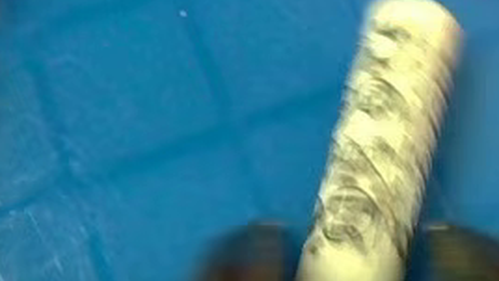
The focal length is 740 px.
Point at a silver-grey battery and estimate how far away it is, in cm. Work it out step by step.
Location: (377, 157)
Edges: (331, 149), (428, 173)
Size in pixels = sqrt((428 - 331)^2 + (173 - 149)^2) = 100 px
True size ≈ 1.4 cm
Distance = focal length * true size / size in pixels = 740 * 1.4 / 100 = 10.4 cm
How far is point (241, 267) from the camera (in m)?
0.083
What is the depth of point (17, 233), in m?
0.109
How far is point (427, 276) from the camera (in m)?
0.107
